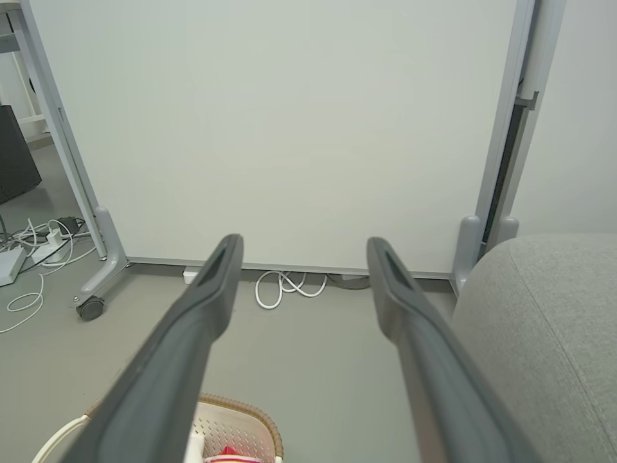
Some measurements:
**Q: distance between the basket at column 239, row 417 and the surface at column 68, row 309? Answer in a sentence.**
The segment joining the basket at column 239, row 417 and the surface at column 68, row 309 has a length of 71.2 cm.

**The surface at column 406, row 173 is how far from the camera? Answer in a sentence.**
Measured from the camera, the surface at column 406, row 173 is 67.6 cm away.

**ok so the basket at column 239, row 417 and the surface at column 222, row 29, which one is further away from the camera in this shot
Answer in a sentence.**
As for the basket at column 239, row 417 and the surface at column 222, row 29, the farther away is the surface at column 222, row 29.

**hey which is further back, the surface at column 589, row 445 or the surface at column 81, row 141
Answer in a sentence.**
Checking the surface at column 589, row 445 against the surface at column 81, row 141, the farther from the camera turns out to be the surface at column 81, row 141.

